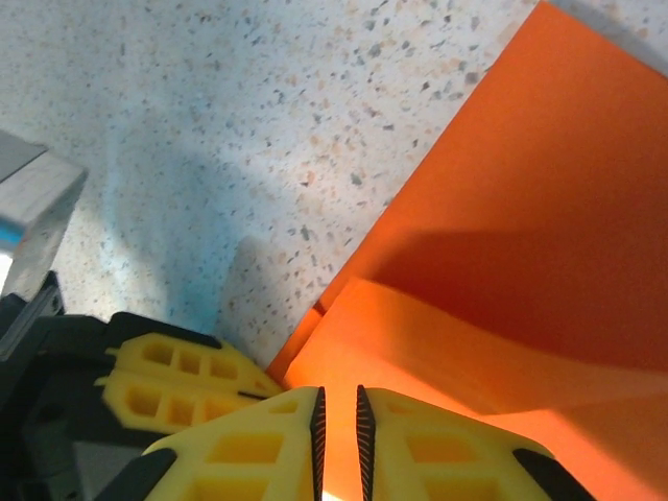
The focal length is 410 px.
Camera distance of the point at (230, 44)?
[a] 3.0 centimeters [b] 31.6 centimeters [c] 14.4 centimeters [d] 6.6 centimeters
c
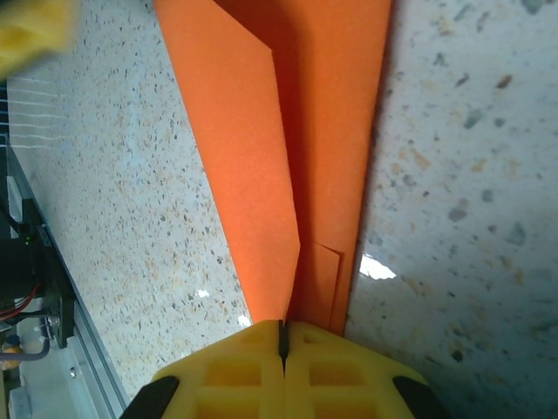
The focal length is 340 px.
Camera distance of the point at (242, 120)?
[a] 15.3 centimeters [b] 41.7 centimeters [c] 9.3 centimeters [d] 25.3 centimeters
c
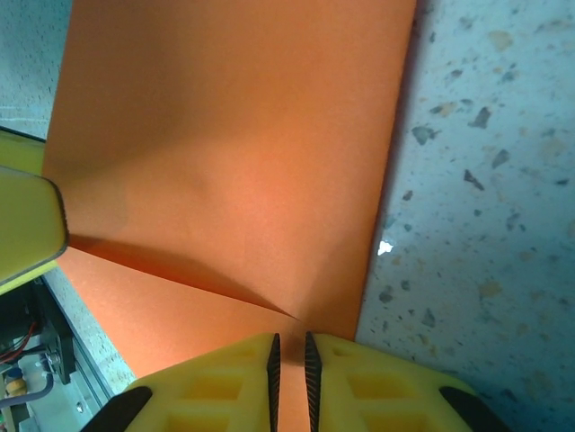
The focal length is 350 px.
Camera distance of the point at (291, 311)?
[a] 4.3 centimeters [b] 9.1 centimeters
b
